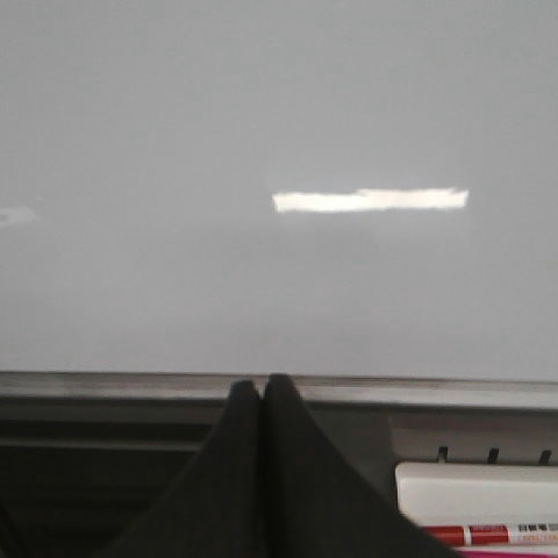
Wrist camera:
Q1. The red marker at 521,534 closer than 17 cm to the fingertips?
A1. No.

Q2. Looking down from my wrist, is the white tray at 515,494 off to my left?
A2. No.

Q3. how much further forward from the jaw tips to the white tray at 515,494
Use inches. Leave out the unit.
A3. 10.6

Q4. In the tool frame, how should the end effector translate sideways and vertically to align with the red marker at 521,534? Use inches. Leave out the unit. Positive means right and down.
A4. (7.9, 10.9)

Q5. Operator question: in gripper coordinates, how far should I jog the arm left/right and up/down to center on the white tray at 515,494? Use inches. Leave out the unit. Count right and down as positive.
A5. (8.1, 10.4)

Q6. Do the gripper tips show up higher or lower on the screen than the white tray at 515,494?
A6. Higher.

